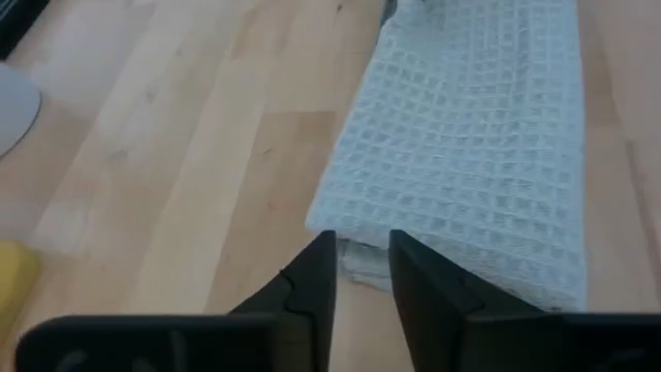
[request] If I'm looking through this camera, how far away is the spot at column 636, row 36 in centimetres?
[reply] Around 17.5 cm.
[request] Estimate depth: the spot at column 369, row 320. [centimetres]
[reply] Its depth is about 14.6 cm.
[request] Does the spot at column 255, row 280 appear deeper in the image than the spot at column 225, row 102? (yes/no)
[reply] No
